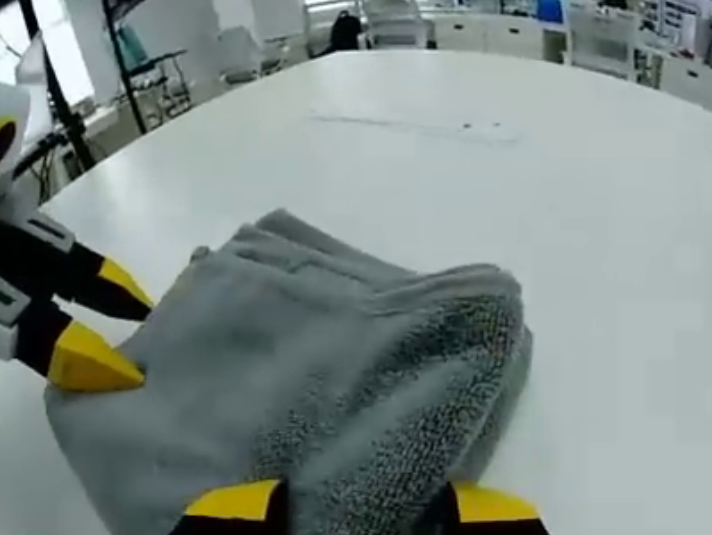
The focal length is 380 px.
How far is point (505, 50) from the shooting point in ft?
6.885

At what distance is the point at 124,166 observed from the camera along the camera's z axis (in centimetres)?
56.0

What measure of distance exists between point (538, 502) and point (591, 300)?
0.399ft

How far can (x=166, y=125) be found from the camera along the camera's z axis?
72.8 cm

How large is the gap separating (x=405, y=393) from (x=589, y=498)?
0.095 metres

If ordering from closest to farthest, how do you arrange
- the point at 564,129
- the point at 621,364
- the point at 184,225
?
the point at 621,364 < the point at 184,225 < the point at 564,129

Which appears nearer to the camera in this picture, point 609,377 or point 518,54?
point 609,377

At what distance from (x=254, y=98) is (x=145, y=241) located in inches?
19.71

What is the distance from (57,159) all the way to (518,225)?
247.0cm

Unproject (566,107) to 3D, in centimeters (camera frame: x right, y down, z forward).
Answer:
(29.8, -24.0, 44.8)

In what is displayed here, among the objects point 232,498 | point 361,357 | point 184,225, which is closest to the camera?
point 232,498

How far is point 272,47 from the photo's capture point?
3.227 m

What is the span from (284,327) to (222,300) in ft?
0.130

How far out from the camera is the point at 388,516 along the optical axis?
0.285 ft

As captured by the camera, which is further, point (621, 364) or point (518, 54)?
point (518, 54)

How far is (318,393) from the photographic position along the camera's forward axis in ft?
0.417

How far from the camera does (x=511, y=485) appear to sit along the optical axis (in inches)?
4.80

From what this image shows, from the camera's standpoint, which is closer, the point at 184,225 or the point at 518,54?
the point at 184,225

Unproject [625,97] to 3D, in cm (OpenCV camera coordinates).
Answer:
(49.1, -33.6, 51.4)

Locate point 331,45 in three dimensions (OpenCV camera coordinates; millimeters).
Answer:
(-175, -1669, 2461)

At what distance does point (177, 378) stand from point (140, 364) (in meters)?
0.030

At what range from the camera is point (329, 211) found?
0.963ft

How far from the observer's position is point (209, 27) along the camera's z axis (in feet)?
13.114
